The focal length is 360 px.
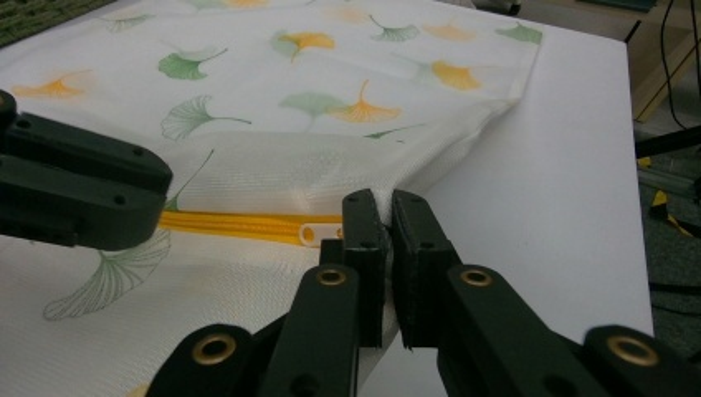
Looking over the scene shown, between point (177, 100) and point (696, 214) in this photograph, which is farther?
point (696, 214)

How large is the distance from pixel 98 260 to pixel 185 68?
189mm

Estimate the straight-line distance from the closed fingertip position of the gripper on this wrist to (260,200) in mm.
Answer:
51

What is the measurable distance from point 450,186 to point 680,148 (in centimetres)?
125.1

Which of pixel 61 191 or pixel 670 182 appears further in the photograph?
pixel 670 182

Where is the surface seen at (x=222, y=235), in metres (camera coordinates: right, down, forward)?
(-0.058, 0.017, 0.163)

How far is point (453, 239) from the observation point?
196 millimetres

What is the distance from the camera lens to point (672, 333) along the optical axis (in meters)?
0.84

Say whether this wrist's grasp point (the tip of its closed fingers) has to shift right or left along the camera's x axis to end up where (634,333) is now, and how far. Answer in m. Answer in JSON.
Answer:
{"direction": "right", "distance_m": 0.036}

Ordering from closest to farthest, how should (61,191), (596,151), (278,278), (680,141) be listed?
(61,191) < (278,278) < (596,151) < (680,141)

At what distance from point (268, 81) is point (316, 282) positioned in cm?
25.7

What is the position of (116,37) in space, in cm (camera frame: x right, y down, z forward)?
(-22.0, -15.2, 33.7)

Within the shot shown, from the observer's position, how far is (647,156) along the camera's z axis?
1.13m

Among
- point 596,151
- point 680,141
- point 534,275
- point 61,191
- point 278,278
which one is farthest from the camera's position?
point 680,141

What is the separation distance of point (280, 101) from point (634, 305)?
252 millimetres

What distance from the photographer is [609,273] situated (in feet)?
0.61

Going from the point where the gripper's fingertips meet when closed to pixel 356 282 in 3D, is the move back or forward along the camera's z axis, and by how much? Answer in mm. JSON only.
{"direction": "back", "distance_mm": 43}

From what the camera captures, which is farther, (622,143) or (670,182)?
(670,182)

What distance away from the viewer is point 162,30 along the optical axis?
348 millimetres

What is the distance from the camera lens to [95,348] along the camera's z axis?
0.15 m

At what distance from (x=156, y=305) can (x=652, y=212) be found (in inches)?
52.97

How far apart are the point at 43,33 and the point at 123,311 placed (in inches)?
12.95

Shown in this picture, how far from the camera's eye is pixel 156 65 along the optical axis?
12.03 inches

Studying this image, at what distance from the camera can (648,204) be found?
3.578 feet

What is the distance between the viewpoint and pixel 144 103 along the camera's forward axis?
269 mm

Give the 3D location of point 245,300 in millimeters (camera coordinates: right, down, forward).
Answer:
(-43, 42, 147)

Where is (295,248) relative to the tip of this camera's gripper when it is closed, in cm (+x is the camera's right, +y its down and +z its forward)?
(-3.1, 1.4, 3.5)
